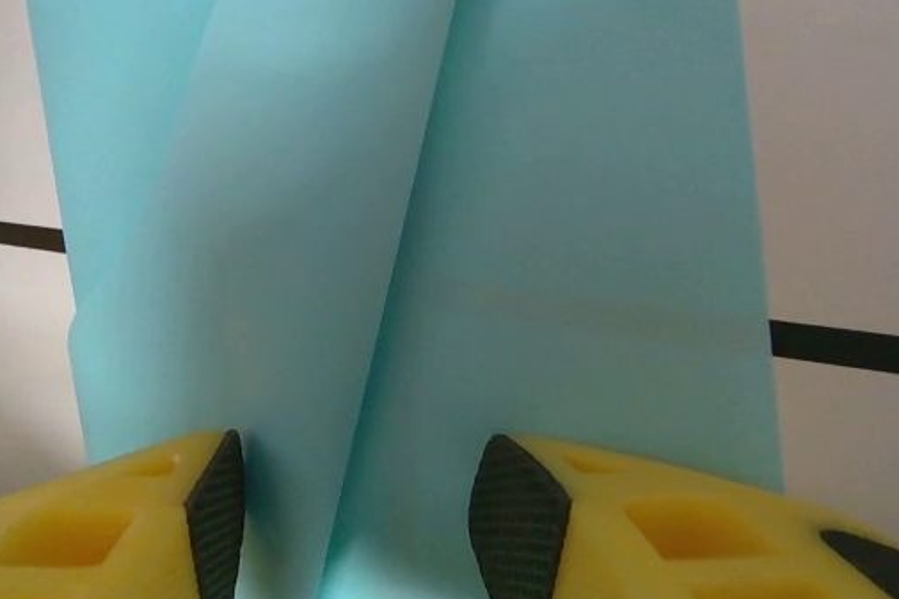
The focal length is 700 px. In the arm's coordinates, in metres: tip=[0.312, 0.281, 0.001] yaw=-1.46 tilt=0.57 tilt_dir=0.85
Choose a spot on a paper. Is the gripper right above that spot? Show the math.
Paper: at (240, 77)
Where the gripper would land: (375, 464)
Error right in the picture ≈ -0.014 m
Error up in the picture ≈ 0.051 m
Picture right, in the arm's axes = (cos(yaw), sin(yaw)) = (cos(-1.46), sin(-1.46)) = (0.111, -0.994)
Picture up, in the arm's axes = (-sin(yaw), cos(yaw)) = (0.994, 0.111)
Move = error right × picture right + error up × picture up = -0.014 × (0.111, -0.994) + 0.051 × (0.994, 0.111) = (0.049, 0.020) m
New position = tip + move = (0.312, 0.281) + (0.049, 0.020) = (0.361, 0.301) m
Length of the move = √(0.049² + 0.020²) = 0.053 m
Lined up (within 0.02 m)? 0.053 ≥ 0.02, so no
